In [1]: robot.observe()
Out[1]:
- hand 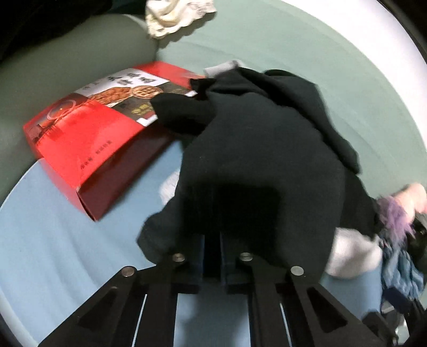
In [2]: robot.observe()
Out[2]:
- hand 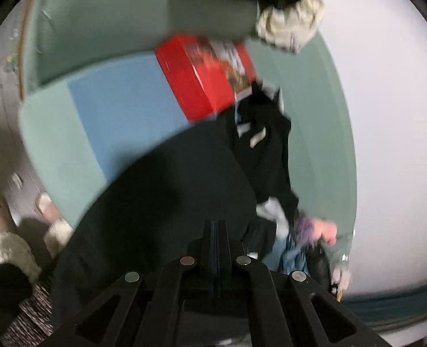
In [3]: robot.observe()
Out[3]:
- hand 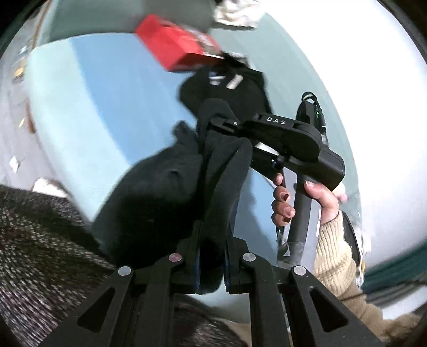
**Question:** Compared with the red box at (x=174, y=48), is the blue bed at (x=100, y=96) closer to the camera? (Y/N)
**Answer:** Y

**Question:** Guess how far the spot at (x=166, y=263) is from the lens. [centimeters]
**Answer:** About 7.0cm.

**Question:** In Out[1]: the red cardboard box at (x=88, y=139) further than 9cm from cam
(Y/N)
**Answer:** Y

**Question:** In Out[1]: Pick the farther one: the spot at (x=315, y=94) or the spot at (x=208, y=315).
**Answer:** Farther: the spot at (x=315, y=94)

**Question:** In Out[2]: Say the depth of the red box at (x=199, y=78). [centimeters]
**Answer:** Close to 32.3cm.

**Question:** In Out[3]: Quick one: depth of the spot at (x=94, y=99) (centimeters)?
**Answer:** Around 17.9cm.

